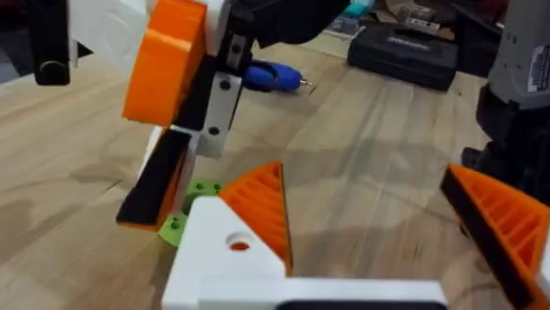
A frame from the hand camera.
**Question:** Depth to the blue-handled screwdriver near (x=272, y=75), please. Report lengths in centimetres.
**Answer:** 62.1cm

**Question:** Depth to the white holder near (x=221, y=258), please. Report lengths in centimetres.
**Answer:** 10.3cm

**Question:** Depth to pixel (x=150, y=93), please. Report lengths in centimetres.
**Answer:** 14.4cm

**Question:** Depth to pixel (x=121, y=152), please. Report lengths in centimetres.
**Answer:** 45.0cm

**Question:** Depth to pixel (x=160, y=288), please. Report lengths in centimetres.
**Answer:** 30.5cm

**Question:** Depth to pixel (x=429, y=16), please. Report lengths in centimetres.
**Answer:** 151.9cm

